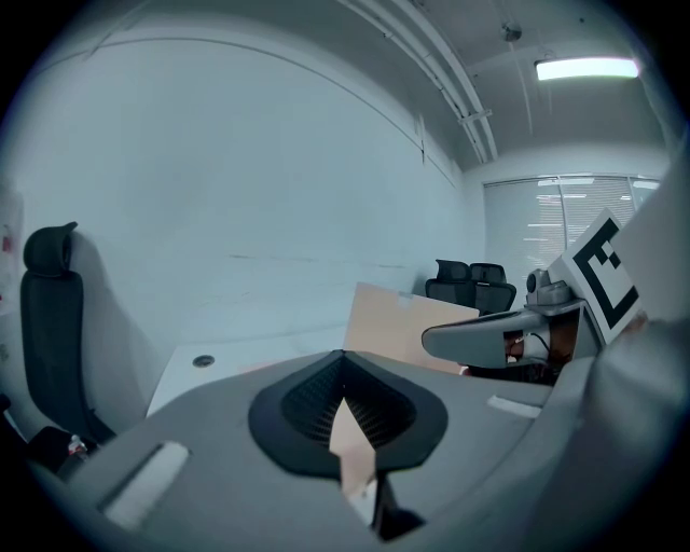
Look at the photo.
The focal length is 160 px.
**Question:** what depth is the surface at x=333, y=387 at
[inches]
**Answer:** about 3.6 in

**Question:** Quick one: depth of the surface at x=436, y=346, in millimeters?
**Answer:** about 117 mm

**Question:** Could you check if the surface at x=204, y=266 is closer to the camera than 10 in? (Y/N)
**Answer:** N

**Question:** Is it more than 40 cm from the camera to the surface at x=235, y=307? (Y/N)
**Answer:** Y

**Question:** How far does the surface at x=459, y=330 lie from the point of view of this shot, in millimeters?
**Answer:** about 101 mm

